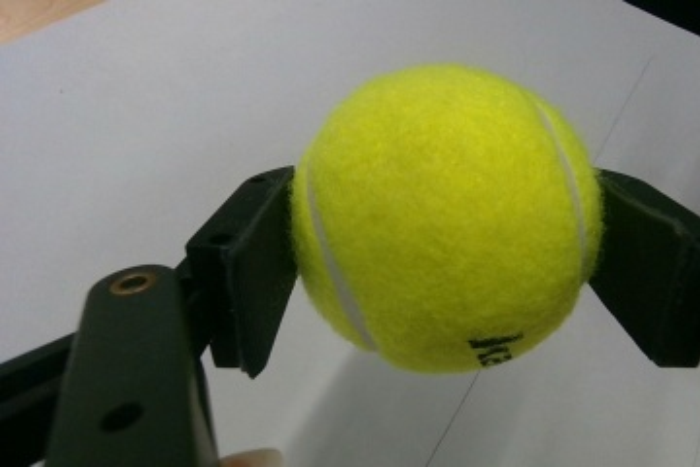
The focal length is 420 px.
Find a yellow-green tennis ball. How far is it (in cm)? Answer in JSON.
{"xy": [448, 197], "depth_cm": 7.6}
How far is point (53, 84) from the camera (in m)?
0.220
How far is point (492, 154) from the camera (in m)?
0.077
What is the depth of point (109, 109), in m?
0.218
